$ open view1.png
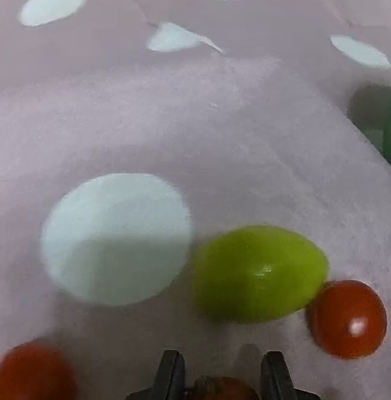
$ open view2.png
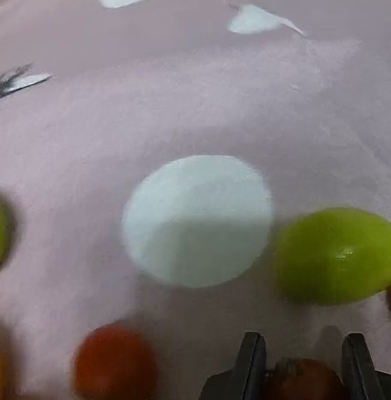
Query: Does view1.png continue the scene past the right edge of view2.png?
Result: yes
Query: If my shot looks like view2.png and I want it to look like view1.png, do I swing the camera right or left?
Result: right
